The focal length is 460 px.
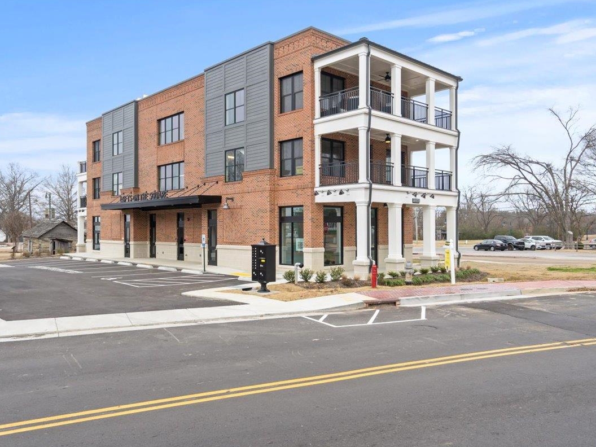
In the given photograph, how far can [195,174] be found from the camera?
2904 centimetres

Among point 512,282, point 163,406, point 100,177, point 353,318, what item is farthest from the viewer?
point 100,177

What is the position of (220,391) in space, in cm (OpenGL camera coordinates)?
(-108, -233, -635)

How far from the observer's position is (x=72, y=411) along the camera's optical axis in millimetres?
5644

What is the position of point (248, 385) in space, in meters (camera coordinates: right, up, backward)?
(-0.71, -2.33, -6.57)

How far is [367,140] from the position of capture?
20482mm

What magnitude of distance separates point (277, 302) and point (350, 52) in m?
12.1

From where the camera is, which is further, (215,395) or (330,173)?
(330,173)

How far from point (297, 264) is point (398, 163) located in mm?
7232

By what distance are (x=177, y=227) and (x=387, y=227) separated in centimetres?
1465

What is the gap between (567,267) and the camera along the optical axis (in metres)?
30.3

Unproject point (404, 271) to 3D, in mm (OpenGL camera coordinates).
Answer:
(4910, -2216, -21198)

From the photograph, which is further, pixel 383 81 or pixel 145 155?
pixel 145 155

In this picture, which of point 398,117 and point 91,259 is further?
point 91,259

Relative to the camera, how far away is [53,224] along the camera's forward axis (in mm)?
45772

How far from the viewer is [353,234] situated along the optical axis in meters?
24.1

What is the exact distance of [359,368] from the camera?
747cm

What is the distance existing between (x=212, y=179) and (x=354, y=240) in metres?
9.44

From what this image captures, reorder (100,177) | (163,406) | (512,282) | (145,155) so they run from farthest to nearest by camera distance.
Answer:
(100,177)
(145,155)
(512,282)
(163,406)

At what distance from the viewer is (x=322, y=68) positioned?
2230 centimetres

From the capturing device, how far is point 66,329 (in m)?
10.6

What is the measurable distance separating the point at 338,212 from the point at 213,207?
8.26 metres

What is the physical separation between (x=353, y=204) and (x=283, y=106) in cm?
621
